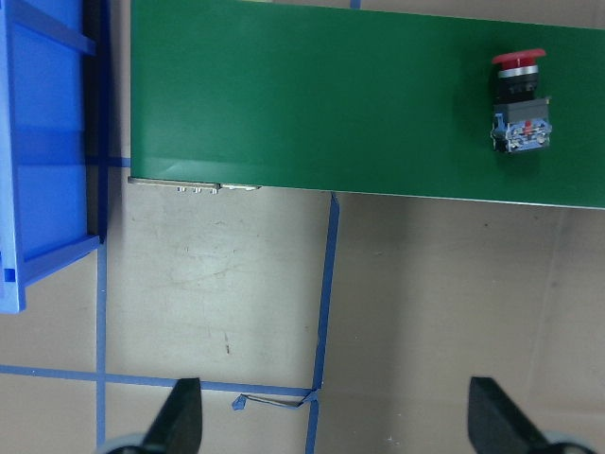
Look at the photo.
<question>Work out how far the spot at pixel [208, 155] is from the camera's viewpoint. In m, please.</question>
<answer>0.379 m</answer>
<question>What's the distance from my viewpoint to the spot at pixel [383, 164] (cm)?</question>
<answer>38.3 cm</answer>
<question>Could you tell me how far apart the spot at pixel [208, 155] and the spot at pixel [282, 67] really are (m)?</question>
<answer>0.097 m</answer>
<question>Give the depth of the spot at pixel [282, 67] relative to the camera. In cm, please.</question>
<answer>36.9 cm</answer>
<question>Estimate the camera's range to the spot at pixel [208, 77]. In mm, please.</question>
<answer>368 mm</answer>
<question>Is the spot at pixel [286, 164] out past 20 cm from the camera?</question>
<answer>yes</answer>
